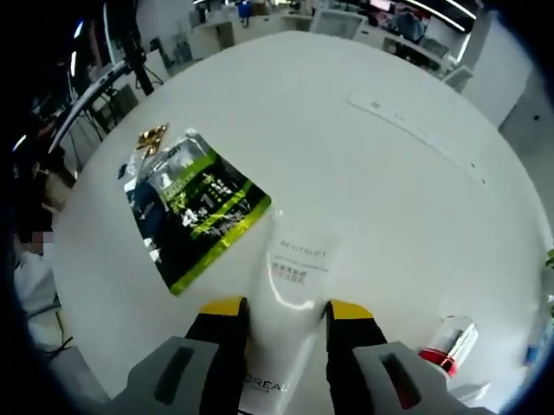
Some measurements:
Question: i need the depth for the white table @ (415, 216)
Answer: 0.148 metres.

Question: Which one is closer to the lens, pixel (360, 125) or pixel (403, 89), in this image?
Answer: Pixel (360, 125).

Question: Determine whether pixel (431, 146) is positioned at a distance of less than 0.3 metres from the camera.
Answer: Yes.

